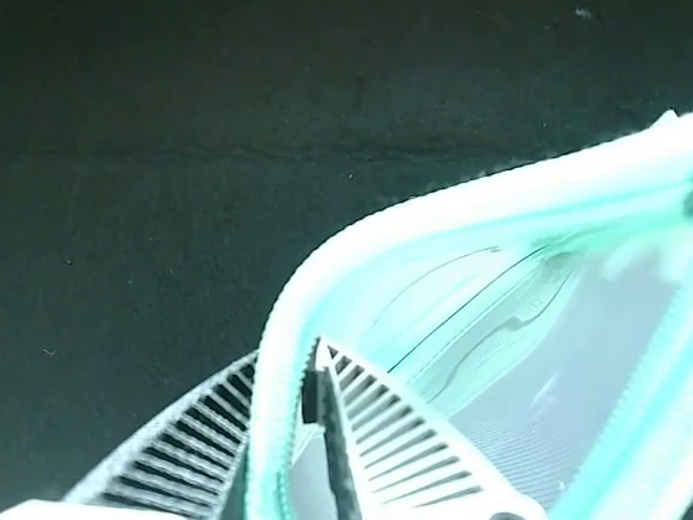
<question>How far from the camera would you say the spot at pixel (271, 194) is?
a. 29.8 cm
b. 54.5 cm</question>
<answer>a</answer>
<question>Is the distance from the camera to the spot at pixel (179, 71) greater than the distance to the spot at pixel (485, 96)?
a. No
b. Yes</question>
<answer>b</answer>
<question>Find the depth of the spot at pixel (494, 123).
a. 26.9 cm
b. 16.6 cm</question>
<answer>a</answer>
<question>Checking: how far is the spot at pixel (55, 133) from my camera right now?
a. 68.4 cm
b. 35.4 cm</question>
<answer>b</answer>
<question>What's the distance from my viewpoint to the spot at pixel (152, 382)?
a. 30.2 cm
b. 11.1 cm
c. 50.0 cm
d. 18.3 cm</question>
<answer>a</answer>
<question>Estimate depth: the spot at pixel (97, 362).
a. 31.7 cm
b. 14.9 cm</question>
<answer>a</answer>
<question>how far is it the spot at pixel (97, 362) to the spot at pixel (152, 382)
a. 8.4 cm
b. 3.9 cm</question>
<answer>b</answer>
